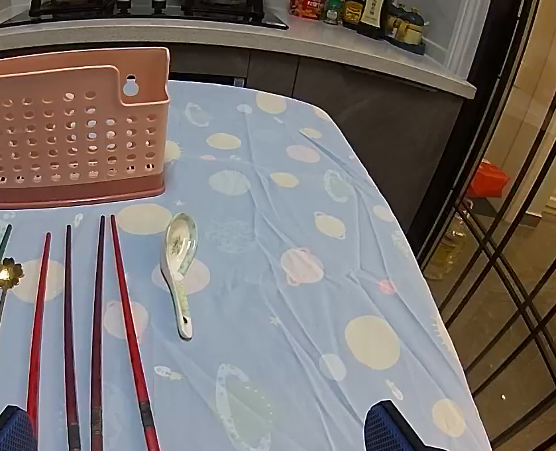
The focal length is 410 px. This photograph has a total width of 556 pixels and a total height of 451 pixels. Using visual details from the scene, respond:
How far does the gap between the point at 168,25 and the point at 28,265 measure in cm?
75.2

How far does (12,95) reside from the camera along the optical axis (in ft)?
0.956

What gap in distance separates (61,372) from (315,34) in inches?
41.27

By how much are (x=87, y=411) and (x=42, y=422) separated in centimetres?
3.2

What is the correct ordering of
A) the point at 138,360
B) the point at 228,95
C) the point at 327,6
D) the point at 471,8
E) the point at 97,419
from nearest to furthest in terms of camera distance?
the point at 97,419 → the point at 138,360 → the point at 228,95 → the point at 471,8 → the point at 327,6

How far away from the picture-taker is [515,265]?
1.021 m

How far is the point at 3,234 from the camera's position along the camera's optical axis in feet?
1.072

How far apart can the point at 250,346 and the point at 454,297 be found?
118.0 cm

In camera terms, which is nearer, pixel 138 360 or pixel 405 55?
pixel 138 360

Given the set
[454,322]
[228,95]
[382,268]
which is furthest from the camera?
[454,322]

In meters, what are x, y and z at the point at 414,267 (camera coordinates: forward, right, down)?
(0.427, 0.148, 0.041)

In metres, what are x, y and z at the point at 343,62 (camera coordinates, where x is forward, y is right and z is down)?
(0.977, 0.177, -0.413)

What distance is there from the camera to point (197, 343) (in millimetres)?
288

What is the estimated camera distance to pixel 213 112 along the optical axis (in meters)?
0.610

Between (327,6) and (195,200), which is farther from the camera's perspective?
(327,6)

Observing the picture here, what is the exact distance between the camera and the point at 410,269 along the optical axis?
1.384ft

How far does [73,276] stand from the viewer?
1.013 ft

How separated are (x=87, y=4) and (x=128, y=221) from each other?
964 millimetres

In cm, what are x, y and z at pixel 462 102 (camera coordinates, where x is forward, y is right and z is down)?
(111.0, 56.1, -38.0)

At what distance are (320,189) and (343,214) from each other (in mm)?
47

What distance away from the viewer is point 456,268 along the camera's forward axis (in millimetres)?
1501

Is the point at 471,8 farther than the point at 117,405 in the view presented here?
Yes

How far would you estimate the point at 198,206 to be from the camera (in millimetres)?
417
